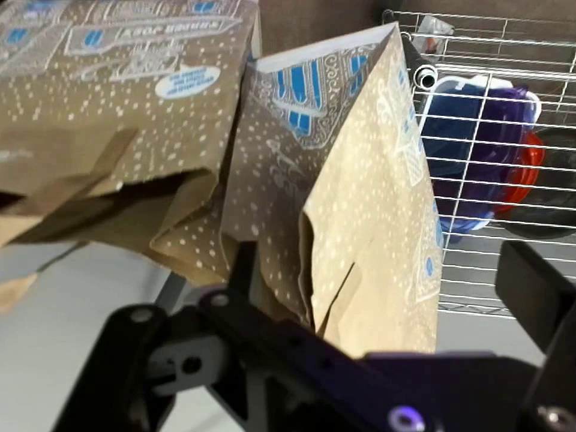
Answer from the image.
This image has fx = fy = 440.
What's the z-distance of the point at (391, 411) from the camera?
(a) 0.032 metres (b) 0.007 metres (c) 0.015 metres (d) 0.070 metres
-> d
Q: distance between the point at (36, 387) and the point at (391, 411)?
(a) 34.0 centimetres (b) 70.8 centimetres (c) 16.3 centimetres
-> b
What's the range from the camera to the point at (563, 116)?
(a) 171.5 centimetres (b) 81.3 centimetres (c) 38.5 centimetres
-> b
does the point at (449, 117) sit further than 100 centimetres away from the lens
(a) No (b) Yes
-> a
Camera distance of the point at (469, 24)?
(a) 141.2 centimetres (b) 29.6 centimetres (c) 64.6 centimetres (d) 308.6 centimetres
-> a
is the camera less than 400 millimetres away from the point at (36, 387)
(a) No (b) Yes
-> a
